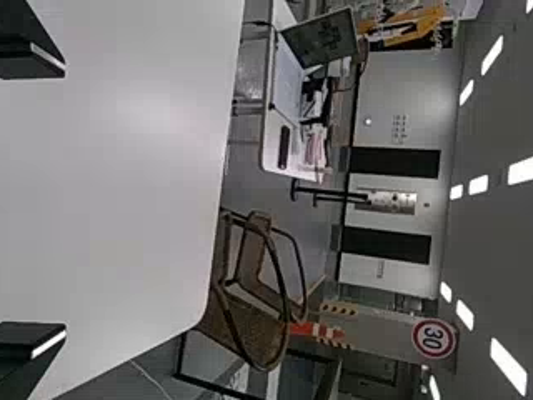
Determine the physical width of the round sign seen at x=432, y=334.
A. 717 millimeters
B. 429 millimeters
B.

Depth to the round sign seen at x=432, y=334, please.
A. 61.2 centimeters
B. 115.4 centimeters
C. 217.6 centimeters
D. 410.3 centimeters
D.

